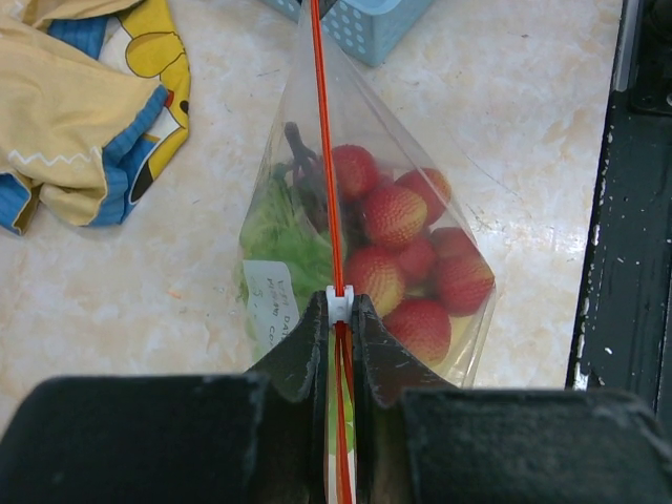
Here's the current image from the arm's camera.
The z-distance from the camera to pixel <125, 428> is 3 centimetres.
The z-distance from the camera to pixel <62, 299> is 39 centimetres.
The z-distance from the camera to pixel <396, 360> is 9 centimetres.
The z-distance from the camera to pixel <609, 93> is 38 centimetres.
